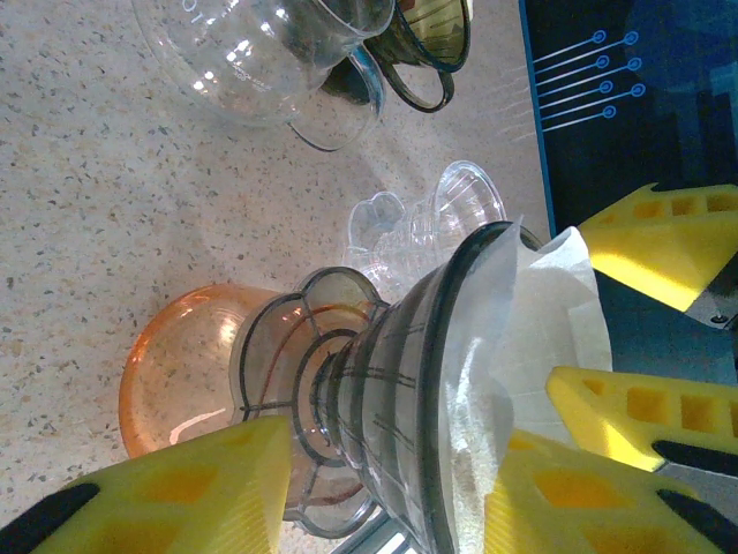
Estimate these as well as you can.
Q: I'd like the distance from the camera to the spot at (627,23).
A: Around 627 millimetres
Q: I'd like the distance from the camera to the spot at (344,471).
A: Around 155 millimetres
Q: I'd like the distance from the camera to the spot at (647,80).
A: Around 619 millimetres
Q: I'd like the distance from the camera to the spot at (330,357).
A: Around 154 millimetres
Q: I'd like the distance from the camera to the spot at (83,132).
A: Around 193 millimetres
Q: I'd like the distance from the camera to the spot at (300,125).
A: Around 294 millimetres
